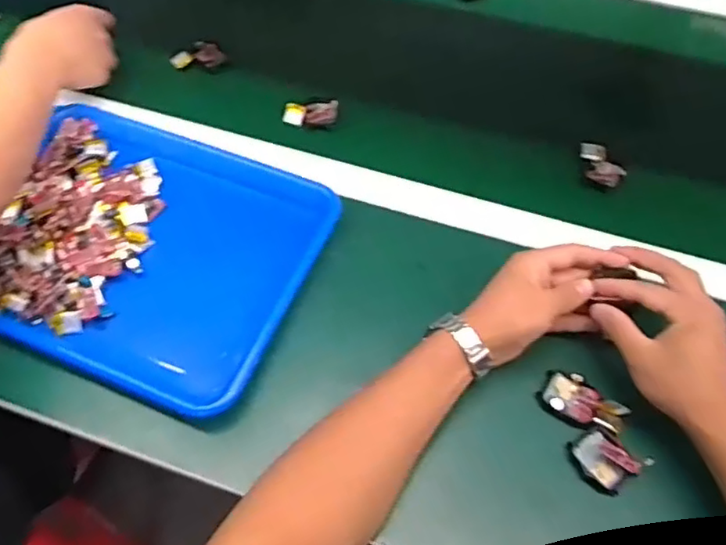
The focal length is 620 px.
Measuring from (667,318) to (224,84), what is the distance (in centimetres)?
51.5

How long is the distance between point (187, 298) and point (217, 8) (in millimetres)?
461

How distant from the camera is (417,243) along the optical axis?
22.15 inches

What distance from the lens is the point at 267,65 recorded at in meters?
0.821

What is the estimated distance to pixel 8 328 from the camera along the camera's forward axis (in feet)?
1.702

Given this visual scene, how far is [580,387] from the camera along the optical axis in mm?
503

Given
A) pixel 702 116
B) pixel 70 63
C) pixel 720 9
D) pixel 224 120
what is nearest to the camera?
pixel 70 63

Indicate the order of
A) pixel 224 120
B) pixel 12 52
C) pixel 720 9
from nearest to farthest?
pixel 12 52 → pixel 224 120 → pixel 720 9

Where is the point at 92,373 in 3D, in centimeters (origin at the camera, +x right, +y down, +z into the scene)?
(-21.7, 8.1, 50.1)

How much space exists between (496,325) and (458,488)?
129mm

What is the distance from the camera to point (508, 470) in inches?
19.10

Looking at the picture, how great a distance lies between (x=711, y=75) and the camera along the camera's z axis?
0.878 m

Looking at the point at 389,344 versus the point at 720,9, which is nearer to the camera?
the point at 389,344

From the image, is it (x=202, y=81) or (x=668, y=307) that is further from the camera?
(x=202, y=81)

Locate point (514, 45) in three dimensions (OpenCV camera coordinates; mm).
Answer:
(164, -245, 674)

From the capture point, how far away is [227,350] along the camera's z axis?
536mm

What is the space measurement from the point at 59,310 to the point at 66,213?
0.303 feet

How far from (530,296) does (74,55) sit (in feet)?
1.627

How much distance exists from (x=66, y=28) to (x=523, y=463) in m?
0.577

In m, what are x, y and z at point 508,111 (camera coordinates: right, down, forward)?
(0.166, -0.183, 0.711)

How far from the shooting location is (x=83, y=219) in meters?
0.574

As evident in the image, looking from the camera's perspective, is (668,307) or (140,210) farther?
(140,210)

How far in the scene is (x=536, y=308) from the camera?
1.601 ft
